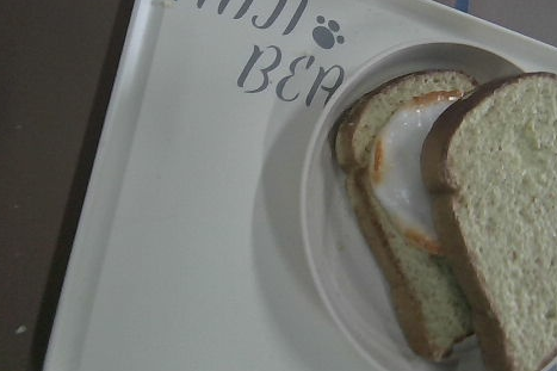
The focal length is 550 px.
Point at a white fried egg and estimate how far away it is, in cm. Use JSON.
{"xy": [398, 189], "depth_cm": 27.8}
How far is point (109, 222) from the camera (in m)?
0.258
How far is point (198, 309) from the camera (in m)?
0.265
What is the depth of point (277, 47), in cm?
30.3
